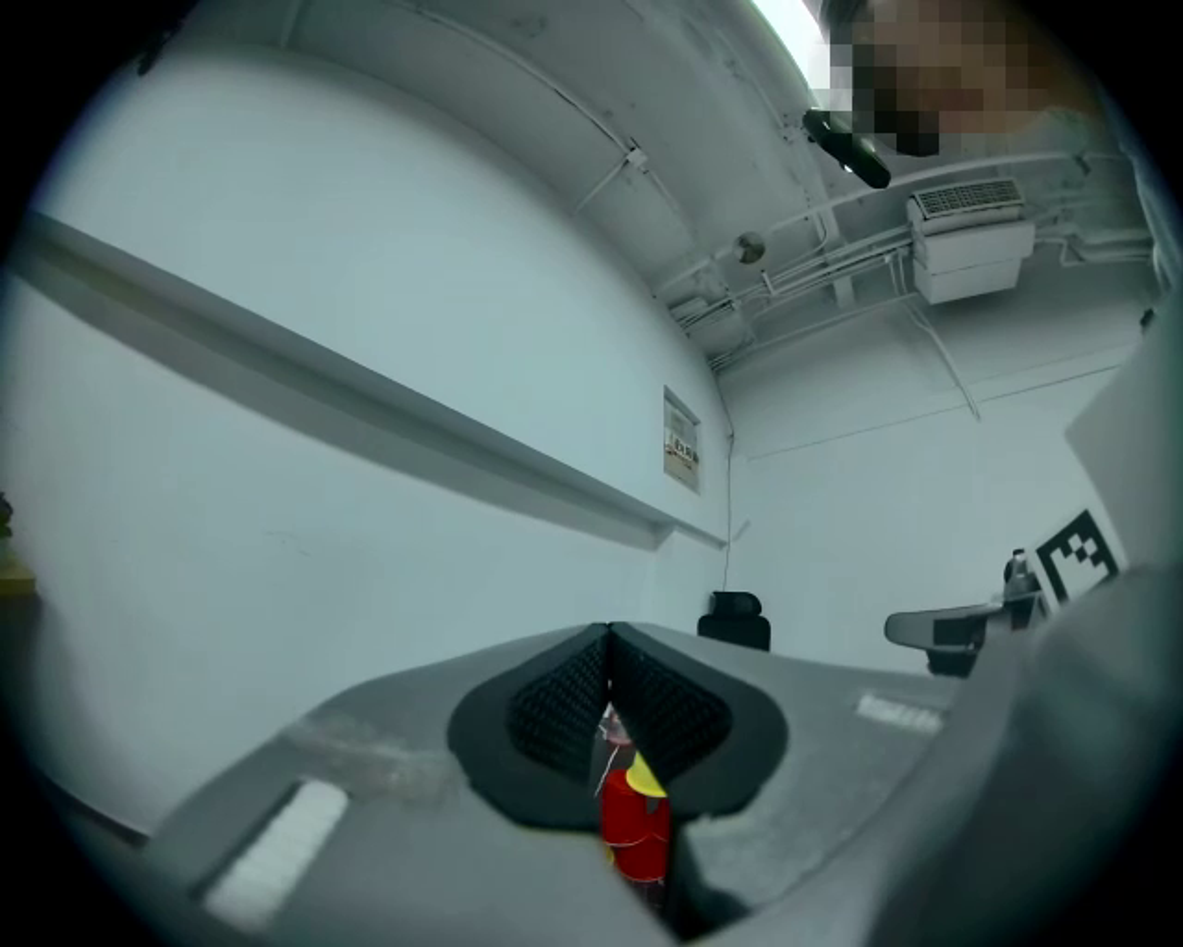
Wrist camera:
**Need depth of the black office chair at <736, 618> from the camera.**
57.3 inches

